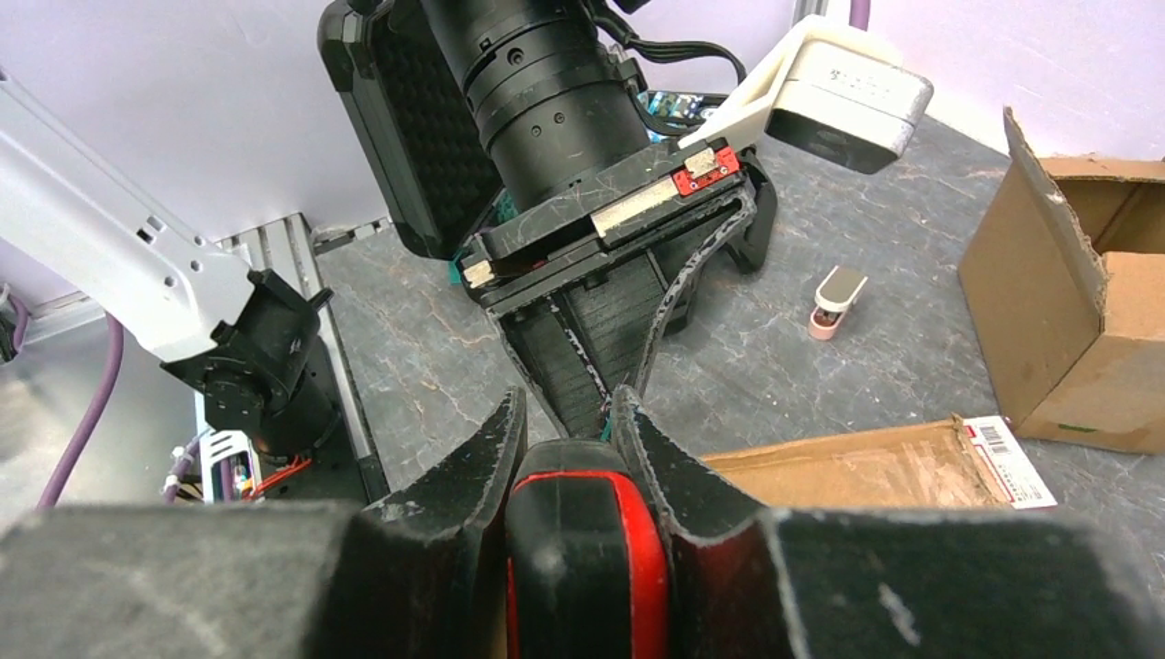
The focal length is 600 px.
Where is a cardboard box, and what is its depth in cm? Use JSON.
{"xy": [1061, 268], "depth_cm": 37.0}
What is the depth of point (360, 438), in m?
0.476
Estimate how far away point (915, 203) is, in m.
0.598
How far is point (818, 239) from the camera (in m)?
0.576
